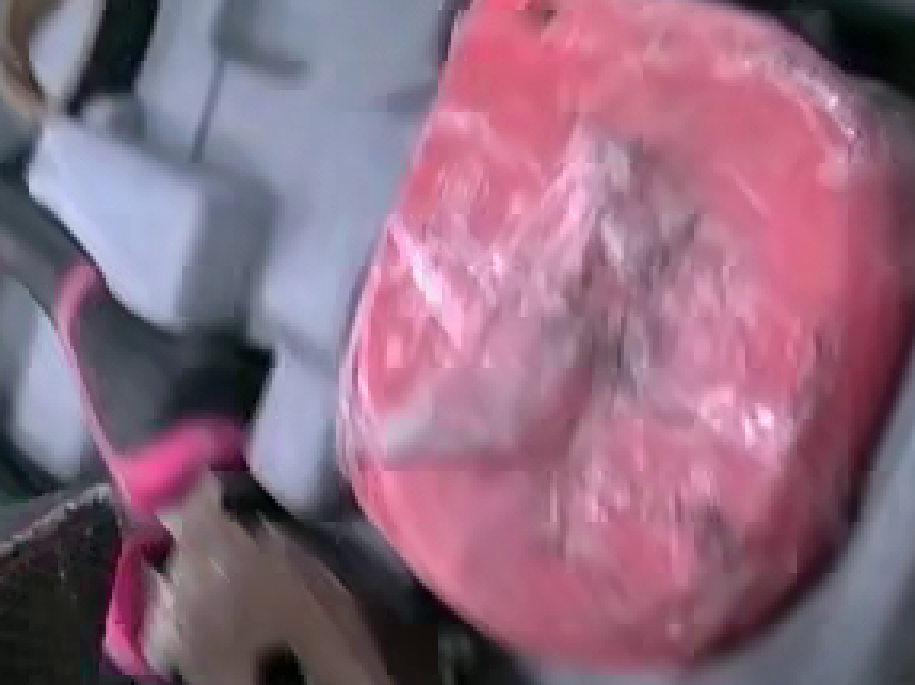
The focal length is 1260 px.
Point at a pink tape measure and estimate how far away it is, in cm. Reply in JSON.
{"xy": [631, 324], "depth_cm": 9.5}
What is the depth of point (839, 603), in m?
0.086
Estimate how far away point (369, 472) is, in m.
0.115
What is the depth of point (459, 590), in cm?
10.7
